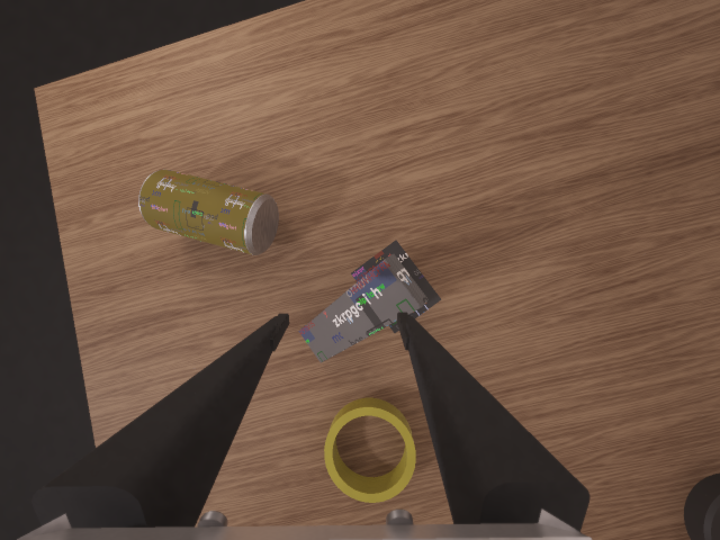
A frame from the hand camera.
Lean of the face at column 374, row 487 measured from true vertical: 1°
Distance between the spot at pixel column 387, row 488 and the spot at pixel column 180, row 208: 34.5 cm
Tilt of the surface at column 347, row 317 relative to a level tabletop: 43°
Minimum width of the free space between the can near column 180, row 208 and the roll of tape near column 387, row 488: 19.0 cm
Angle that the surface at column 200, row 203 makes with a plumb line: 86°
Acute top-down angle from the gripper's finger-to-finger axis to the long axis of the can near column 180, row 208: 15°
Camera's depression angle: 84°
